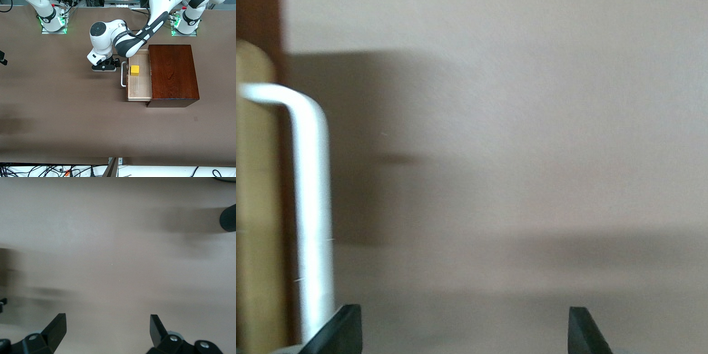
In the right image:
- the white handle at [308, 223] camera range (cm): 17.6
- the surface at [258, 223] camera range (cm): 17.1
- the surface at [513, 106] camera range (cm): 30.1
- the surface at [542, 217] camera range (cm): 30.5
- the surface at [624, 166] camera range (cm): 29.3
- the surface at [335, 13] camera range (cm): 31.4
